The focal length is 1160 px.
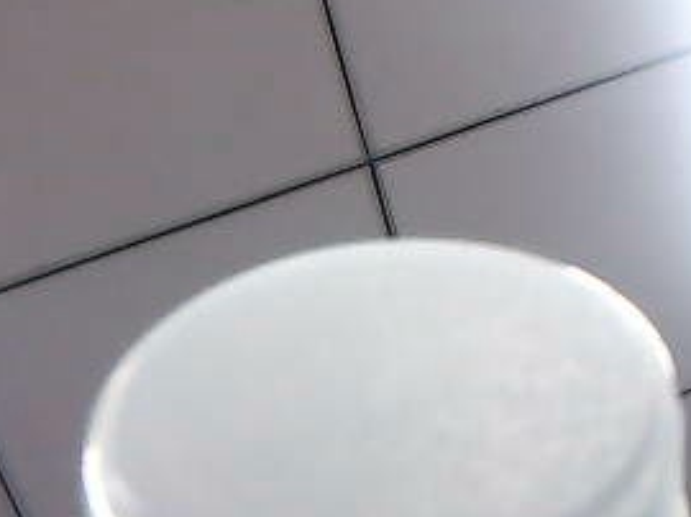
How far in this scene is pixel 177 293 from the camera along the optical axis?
5.315 ft

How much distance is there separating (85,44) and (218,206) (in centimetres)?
26.6

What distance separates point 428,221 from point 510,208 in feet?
0.42

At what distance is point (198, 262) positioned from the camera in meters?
1.61

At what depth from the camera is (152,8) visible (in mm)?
1487

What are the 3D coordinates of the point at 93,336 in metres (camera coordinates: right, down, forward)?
(-0.324, 0.100, 1.613)

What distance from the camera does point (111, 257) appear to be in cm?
158.3

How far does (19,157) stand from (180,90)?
207 mm

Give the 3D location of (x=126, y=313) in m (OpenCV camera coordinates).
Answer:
(-0.283, 0.071, 1.613)

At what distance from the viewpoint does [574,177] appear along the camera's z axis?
67.83 inches

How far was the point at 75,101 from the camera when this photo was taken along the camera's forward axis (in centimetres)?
150.3

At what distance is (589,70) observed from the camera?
1.67 m

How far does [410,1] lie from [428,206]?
297 mm

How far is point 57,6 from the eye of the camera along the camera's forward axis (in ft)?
4.79

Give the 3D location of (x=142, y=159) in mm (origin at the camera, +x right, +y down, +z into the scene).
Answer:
(-256, -127, 1548)

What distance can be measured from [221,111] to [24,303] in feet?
1.14

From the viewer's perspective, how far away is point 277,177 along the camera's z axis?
1.60m

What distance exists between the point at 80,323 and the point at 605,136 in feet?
2.56
